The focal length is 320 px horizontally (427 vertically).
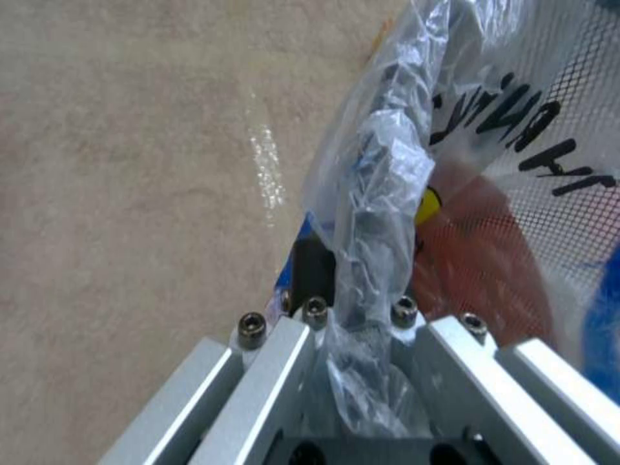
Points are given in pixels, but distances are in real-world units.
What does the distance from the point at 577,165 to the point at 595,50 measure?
4.5 centimetres

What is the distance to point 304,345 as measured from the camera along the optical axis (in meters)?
0.09

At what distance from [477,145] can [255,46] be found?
0.56 meters

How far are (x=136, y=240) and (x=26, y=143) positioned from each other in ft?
0.56

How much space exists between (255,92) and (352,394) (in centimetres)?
56.5

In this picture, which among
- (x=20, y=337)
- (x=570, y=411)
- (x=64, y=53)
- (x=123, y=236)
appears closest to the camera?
(x=570, y=411)

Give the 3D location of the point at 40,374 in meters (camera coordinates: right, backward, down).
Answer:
(-0.294, -0.339, 0.115)

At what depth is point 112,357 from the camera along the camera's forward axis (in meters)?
0.37

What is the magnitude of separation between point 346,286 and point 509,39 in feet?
0.37

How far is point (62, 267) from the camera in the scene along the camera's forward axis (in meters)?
0.38

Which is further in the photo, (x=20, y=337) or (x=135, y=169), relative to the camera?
(x=135, y=169)

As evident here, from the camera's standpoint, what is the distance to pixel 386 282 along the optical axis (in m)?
0.10

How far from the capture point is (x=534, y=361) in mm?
75

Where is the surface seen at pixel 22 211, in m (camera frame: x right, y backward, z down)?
(-0.355, -0.384, -0.020)

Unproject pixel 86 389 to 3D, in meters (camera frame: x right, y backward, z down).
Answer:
(-0.251, -0.350, 0.131)

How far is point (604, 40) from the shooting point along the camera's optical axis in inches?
5.40

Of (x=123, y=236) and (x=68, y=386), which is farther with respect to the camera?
(x=123, y=236)

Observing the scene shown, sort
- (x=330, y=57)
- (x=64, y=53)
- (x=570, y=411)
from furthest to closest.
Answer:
1. (x=330, y=57)
2. (x=64, y=53)
3. (x=570, y=411)

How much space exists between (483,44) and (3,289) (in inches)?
19.10

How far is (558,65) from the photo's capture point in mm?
146

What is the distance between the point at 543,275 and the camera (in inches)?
7.72

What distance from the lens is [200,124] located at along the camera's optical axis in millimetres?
522

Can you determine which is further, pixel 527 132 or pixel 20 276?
pixel 20 276
